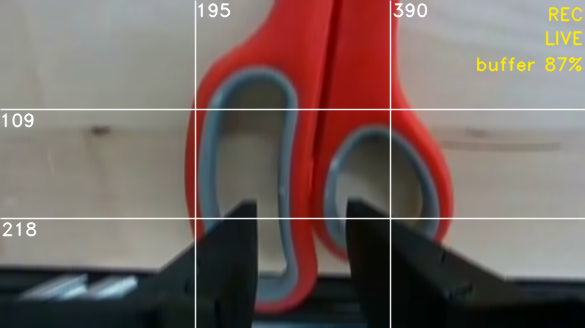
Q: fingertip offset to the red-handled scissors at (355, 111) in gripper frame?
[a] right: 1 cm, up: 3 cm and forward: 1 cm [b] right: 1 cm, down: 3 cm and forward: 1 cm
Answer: a
